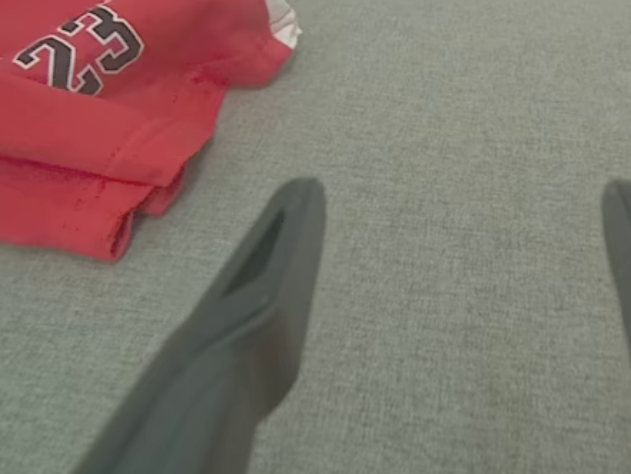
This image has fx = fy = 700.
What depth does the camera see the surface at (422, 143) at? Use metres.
0.260 m

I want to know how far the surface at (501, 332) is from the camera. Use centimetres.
19.9 cm

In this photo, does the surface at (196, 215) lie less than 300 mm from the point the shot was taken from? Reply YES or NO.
YES

